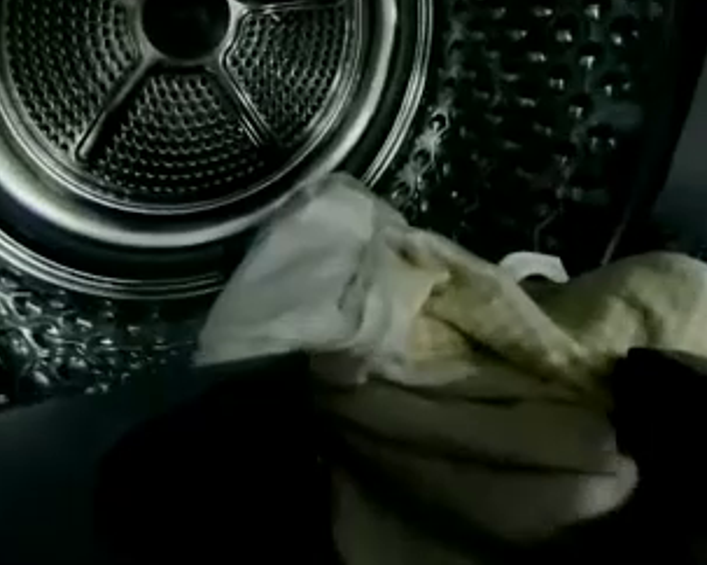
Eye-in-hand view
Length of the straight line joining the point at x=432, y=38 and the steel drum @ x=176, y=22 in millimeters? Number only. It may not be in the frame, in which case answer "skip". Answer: 305
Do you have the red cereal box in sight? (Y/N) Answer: N.
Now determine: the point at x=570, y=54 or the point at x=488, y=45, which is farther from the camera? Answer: point at x=488, y=45
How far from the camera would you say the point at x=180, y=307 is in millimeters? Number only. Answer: 399
